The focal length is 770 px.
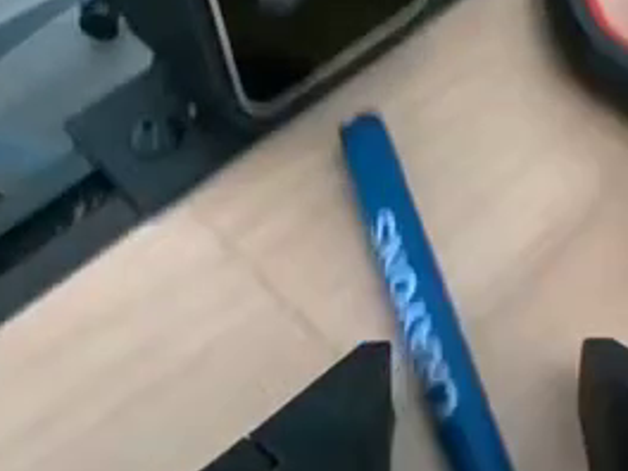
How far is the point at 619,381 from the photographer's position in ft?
0.280

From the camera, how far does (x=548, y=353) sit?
0.111 meters

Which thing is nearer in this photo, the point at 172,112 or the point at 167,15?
the point at 167,15

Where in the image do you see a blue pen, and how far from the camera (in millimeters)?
(441, 367), 105 millimeters

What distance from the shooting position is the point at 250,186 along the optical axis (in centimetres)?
12.8

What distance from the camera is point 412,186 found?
0.126 metres

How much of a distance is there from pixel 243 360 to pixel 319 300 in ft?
0.047

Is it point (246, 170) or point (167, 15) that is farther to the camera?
point (246, 170)

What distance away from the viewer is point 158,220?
0.126 metres

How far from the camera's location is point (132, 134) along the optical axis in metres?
0.131

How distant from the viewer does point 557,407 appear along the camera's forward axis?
10.7 centimetres

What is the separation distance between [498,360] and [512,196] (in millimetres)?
29

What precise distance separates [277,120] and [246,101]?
0.54 inches

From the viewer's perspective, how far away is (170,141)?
13.0 cm

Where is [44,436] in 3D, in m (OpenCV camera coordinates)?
(-0.037, 0.028, 0.111)

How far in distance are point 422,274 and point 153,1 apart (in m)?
0.054

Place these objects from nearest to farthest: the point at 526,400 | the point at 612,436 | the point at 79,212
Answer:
the point at 612,436, the point at 526,400, the point at 79,212

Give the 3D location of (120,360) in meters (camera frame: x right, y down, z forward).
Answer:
(-0.028, 0.018, 0.116)
